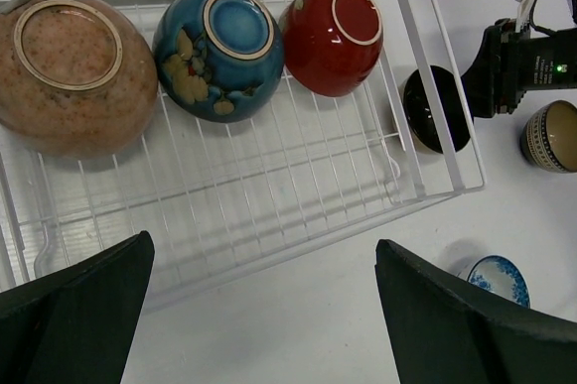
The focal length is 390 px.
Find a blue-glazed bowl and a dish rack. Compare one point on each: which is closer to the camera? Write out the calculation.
Blue-glazed bowl: at (216, 48), depth ≈ 30.6 cm
Dish rack: at (232, 199), depth ≈ 41.1 cm
Depths: 30.6 < 41.1
Closer to the camera: blue-glazed bowl
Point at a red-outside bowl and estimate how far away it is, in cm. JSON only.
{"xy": [332, 24], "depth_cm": 36.3}
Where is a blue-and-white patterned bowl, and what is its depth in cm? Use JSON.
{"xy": [493, 274], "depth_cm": 51.0}
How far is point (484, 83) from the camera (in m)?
0.449
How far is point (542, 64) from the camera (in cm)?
41.5
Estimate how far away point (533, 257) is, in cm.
59.8
